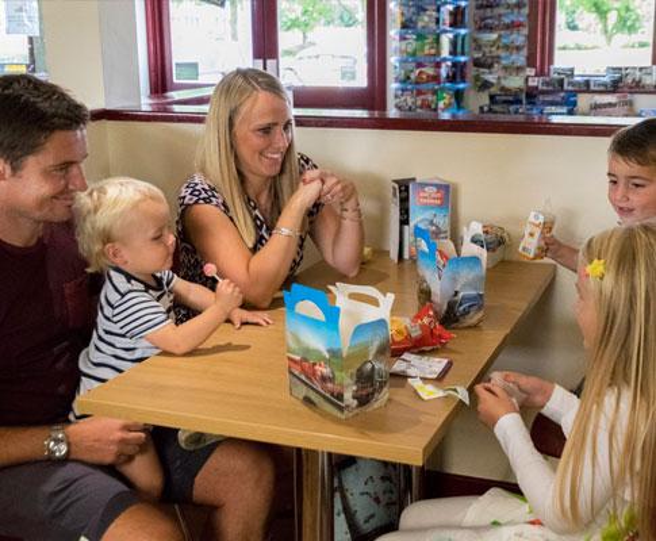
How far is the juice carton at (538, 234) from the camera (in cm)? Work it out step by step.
Edge pixels: (543, 211), (527, 259)
Actual span ≈ 13.0 cm
Apparent span = sqrt((543 - 527)^2 + (259 - 211)^2) = 51 px
Focal length ≈ 950 px
Distance from the camera = focal length * actual span / apparent span = 950 * 13.0 / 51 = 242.2 cm
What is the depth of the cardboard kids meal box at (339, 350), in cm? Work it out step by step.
Edge pixels: (340, 283), (340, 417)
Actual span ≈ 22.4 cm
Apparent span = 417 - 283 = 134 px
Distance from the camera = focal length * actual span / apparent span = 950 * 22.4 / 134 = 158.8 cm
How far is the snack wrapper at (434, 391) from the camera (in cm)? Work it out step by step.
Edge pixels: (410, 385), (469, 397)
Actual span ≈ 10.8 cm
Apparent span = sqrt((469 - 410)^2 + (397 - 385)^2) = 60 px
Distance from the camera = focal length * actual span / apparent span = 950 * 10.8 / 60 = 171.0 cm
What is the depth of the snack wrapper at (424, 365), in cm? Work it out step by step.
Edge pixels: (392, 363), (448, 370)
Actual span ≈ 10.7 cm
Apparent span = sqrt((448 - 392)^2 + (370 - 363)^2) = 56 px
Distance from the camera = focal length * actual span / apparent span = 950 * 10.7 / 56 = 181.5 cm
